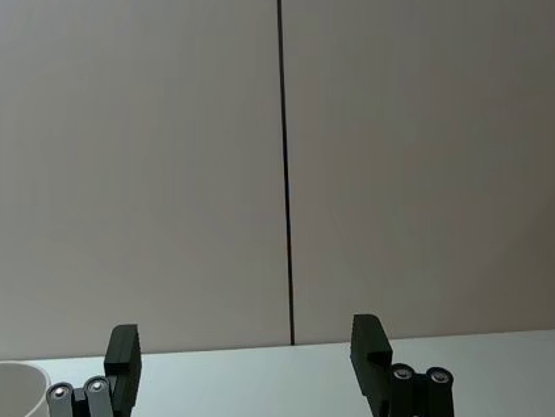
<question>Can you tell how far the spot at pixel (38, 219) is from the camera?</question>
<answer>Maybe 51.3 cm.</answer>
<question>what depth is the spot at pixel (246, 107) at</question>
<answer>The camera is 49.3 cm from the spot at pixel (246, 107).</answer>
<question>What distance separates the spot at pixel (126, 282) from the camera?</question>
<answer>I'd say 54.1 cm.</answer>
